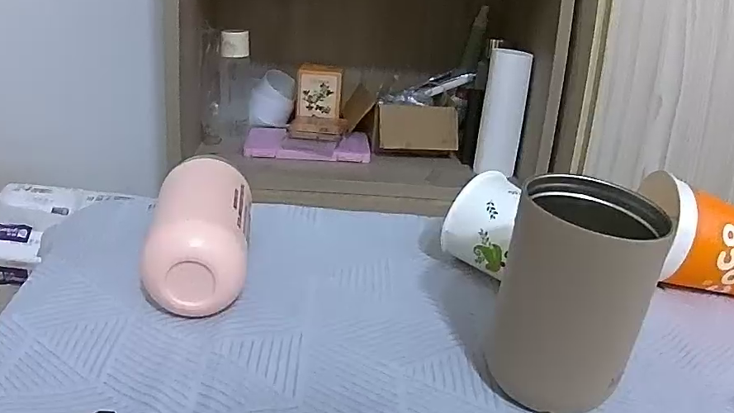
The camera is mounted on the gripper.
1. Suppose the pink cup at (199, 237) and the orange paper cup at (723, 249) switched positions. On which side of the pink cup at (199, 237) would the orange paper cup at (723, 249) then be, left or right?
left
2. To make space for a caption beside the beige tumbler, away from the pink cup at (199, 237), should the image be padded on the left or right edge?
right
3. Seen from the camera, does reaching the beige tumbler from its left put the hand between the orange paper cup at (723, 249) and the beige tumbler?
no
4. If depth keying removed only the more distant of the beige tumbler and the white leaf-print cup at (481, 225), would the white leaf-print cup at (481, 225) stay in the picture?
no
